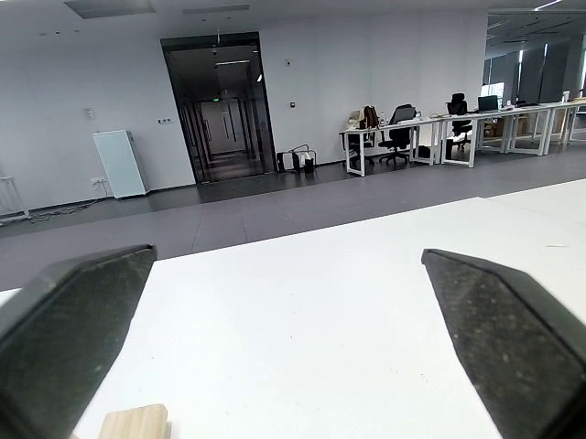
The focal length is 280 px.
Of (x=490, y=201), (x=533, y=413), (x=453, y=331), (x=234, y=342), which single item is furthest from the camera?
(x=490, y=201)

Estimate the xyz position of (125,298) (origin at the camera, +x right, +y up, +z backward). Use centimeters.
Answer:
(-4.8, -1.8, -8.1)

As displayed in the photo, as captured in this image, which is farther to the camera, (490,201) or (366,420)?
(490,201)

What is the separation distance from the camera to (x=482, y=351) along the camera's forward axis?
0.225 ft

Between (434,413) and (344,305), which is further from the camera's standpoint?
(344,305)

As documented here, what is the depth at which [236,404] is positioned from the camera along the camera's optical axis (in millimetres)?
185

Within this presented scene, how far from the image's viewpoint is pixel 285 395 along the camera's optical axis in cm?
18.8

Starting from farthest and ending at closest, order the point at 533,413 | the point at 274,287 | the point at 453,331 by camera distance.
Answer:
the point at 274,287 → the point at 453,331 → the point at 533,413

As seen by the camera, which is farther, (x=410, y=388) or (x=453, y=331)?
(x=410, y=388)

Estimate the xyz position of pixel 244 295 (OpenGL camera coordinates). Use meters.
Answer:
(-0.052, -0.067, -0.305)

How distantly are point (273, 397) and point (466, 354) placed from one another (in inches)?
5.87

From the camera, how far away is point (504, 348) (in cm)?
6.2

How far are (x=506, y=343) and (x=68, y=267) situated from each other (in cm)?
9.9

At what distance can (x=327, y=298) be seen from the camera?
11.16 inches

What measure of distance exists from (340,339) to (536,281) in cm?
18.3

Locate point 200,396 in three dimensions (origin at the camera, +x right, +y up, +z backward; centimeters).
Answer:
(-6.3, -11.2, -19.4)

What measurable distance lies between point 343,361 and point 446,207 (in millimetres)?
417

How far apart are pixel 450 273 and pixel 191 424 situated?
179mm

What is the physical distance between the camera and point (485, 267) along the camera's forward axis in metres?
0.069

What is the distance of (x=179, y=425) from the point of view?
17.4 centimetres

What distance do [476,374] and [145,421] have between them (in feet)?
0.593

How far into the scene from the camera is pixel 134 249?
3.46 inches

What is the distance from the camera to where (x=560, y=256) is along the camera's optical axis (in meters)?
0.307
